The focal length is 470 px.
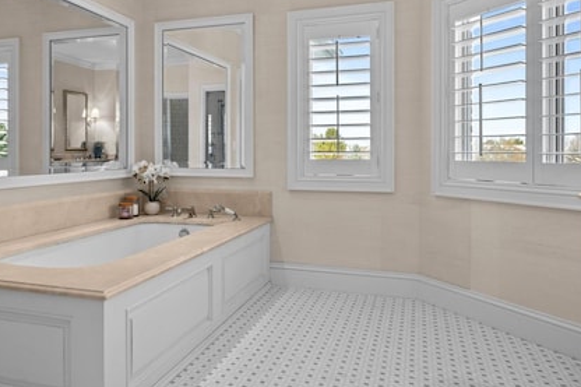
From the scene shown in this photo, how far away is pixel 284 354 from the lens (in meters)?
2.55

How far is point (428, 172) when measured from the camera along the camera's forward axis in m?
3.38

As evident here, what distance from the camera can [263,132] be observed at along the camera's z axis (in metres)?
3.71

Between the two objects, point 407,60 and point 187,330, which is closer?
point 187,330

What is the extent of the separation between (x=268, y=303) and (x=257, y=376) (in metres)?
1.06

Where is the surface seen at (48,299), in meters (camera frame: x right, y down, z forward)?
(-0.95, 0.41, 1.81)

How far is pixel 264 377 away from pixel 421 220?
5.66 feet

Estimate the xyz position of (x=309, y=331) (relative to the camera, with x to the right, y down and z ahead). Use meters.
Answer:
(0.10, 0.81, 2.87)

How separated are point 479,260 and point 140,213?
8.50 feet

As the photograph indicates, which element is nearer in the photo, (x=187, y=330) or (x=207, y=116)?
(x=187, y=330)

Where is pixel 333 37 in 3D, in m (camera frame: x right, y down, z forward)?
(0.32, -1.20, 3.51)

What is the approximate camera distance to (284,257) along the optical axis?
12.4ft

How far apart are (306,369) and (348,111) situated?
6.19 feet

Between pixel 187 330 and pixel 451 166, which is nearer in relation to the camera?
pixel 187 330

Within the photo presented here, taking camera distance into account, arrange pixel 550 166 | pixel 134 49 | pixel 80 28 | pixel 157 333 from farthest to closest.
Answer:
pixel 134 49
pixel 80 28
pixel 550 166
pixel 157 333

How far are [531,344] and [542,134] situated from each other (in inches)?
45.6

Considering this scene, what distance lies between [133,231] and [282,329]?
4.61 feet

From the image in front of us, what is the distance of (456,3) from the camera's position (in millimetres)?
3078

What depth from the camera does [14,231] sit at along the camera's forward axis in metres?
2.67

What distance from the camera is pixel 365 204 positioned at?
11.7 feet

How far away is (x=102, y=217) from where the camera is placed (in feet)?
11.5

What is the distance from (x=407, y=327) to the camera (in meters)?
2.97

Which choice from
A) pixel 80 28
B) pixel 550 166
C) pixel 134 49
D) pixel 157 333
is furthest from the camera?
pixel 134 49
